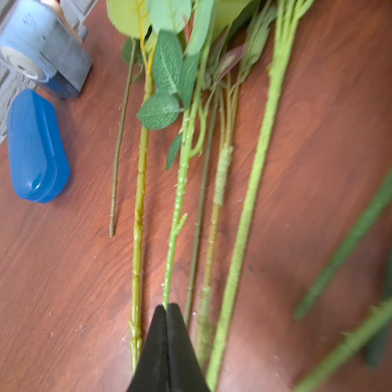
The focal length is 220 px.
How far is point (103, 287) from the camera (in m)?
0.197
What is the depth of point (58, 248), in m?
0.235
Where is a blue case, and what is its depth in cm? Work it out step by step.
Location: (36, 145)
Endpoints: (8, 149), (61, 143)
Size in pixels = sqrt((61 - 8)^2 + (149 - 143)^2) = 53 px
Real size ≈ 6.2 cm
Depth = focal length * real size / size in pixels = 220 * 6.2 / 53 = 25.7 cm
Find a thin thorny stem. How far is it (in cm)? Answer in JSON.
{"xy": [176, 210], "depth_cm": 16.7}
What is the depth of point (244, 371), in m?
0.136
